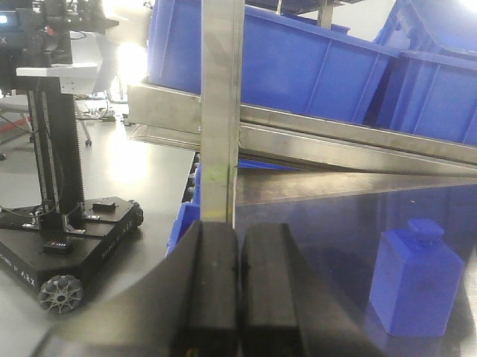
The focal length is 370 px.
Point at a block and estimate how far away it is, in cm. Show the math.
Location: (414, 280)
Edges: (406, 336), (428, 220)
Size in pixels = √((428 - 406)² + (336 - 220)²) = 118 px
Real size ≈ 9.0 cm
Depth = focal length × real size / size in pixels = 370 × 9.0 / 118 = 28.2 cm
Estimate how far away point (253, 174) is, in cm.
60.6
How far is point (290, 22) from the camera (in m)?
0.641
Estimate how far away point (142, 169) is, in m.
2.636
